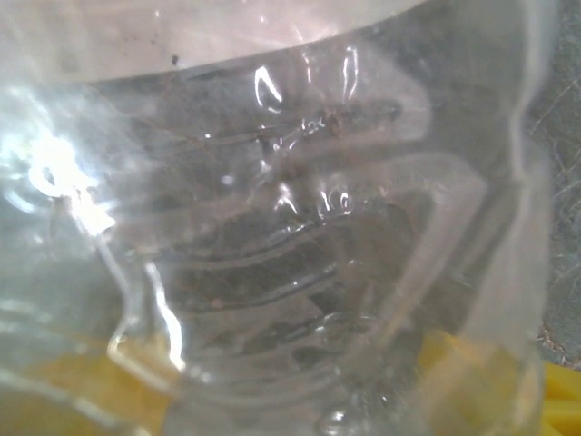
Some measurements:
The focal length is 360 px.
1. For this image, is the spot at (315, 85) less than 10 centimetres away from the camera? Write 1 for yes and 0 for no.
1
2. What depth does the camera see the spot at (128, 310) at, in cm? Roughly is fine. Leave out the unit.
9
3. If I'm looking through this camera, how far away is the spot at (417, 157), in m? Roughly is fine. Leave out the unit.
0.08
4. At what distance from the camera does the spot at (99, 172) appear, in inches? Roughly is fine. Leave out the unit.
3
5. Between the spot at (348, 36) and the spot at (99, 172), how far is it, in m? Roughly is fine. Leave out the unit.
0.06
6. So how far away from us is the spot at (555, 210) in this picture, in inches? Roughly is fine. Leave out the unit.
3
